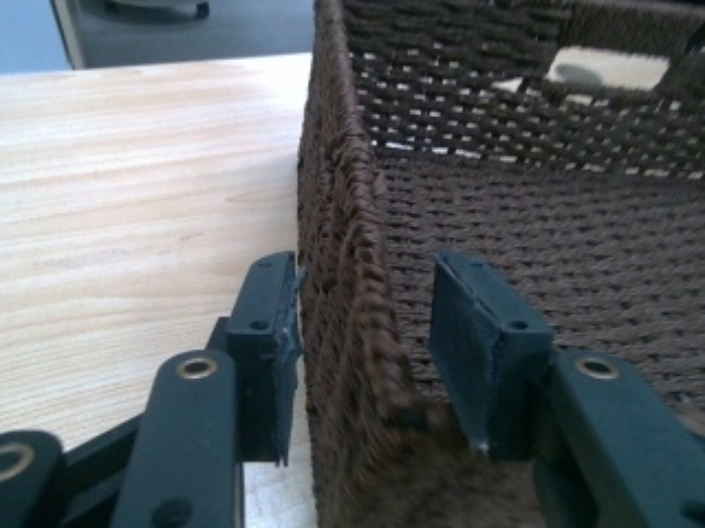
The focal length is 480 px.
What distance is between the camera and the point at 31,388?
0.199m

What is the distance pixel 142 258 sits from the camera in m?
0.257

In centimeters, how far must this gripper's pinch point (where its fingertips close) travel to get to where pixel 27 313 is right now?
19.6

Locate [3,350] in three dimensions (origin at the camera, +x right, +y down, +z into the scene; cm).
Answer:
(-16.2, 4.1, 20.8)

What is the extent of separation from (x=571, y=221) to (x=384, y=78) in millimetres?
149

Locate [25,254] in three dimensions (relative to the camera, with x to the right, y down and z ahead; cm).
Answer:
(-17.8, -0.5, 24.5)

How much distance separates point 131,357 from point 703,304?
314 millimetres

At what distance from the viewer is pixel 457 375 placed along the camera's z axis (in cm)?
9.0

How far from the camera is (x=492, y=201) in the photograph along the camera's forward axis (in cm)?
31.0

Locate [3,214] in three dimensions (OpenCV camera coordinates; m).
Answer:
(-0.203, -0.029, 0.260)

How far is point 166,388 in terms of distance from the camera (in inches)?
2.49

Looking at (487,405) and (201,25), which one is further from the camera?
(201,25)

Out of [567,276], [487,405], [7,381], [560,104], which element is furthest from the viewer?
[560,104]

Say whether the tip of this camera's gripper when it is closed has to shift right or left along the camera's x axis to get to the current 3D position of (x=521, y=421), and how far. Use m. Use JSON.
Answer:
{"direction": "right", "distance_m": 0.025}

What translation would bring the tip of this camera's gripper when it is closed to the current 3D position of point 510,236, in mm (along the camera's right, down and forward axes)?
(92, -23, 180)

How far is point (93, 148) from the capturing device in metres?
0.310

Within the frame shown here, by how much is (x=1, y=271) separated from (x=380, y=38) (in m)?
0.244

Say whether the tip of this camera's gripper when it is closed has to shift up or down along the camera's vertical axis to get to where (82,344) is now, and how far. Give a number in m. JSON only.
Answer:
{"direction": "down", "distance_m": 0.032}

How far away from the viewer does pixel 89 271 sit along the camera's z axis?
245mm

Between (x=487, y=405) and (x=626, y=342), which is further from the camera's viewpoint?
(x=626, y=342)

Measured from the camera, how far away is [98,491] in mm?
58

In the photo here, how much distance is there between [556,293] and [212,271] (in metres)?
0.190

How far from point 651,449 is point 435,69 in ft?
0.898

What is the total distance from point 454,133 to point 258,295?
265mm

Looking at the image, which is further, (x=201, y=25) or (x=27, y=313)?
(x=201, y=25)

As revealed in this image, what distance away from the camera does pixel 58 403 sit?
0.197 m

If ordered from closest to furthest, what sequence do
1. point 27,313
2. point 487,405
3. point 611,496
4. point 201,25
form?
point 611,496, point 487,405, point 27,313, point 201,25
